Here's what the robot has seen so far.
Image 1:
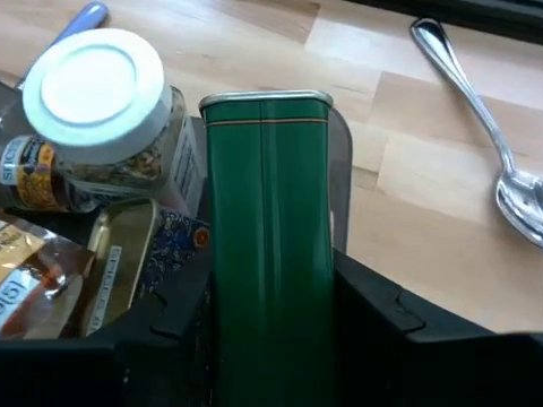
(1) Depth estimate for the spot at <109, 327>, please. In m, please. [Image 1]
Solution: 0.060 meters
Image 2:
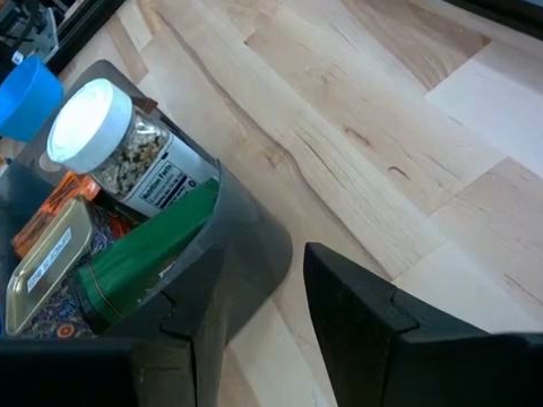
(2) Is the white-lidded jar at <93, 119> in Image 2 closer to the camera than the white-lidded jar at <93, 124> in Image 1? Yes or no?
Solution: no
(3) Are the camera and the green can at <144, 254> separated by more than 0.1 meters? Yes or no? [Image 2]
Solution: yes
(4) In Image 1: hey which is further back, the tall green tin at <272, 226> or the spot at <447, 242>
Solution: the spot at <447, 242>
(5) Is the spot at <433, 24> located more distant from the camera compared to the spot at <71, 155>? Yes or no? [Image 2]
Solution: yes
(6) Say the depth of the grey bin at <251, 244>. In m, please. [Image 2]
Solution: 0.166 meters
